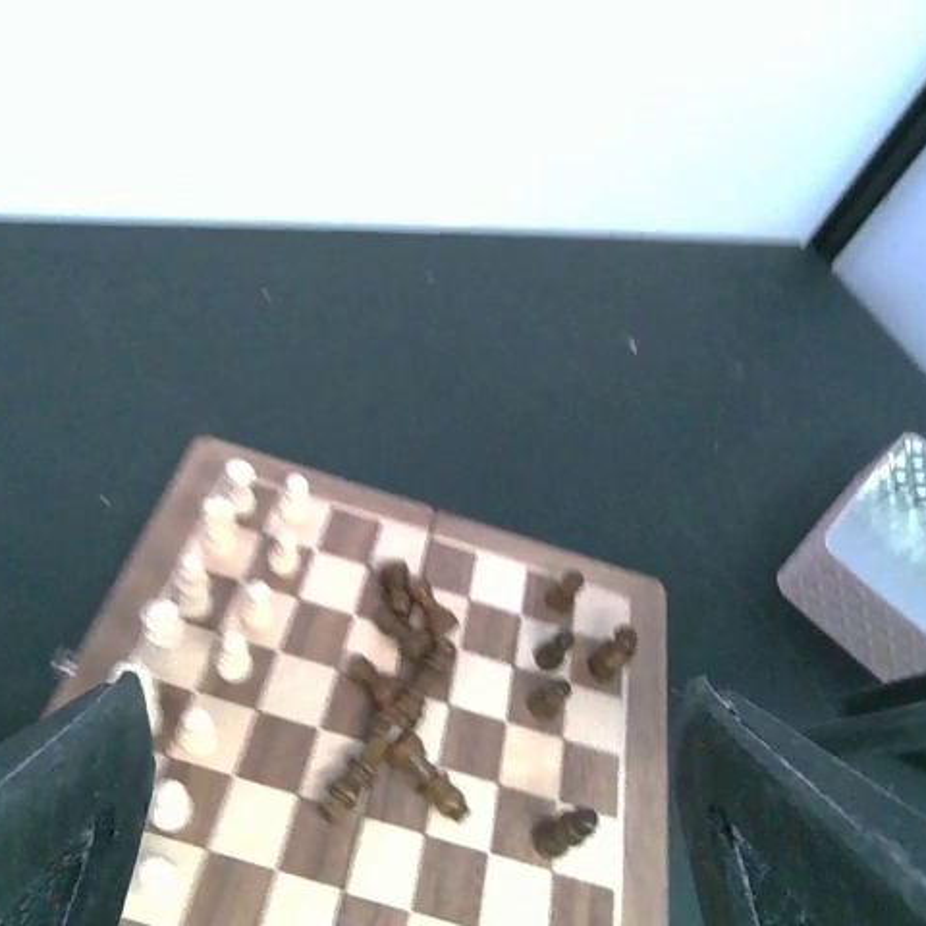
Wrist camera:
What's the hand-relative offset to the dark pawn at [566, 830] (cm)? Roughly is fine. right by 6 / down by 21 / forward by 16
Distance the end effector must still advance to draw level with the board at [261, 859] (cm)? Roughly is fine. 14
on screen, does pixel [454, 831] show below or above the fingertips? below
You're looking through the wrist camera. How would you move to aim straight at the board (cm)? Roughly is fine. left by 6 / down by 21
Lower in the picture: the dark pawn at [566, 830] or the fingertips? the dark pawn at [566, 830]
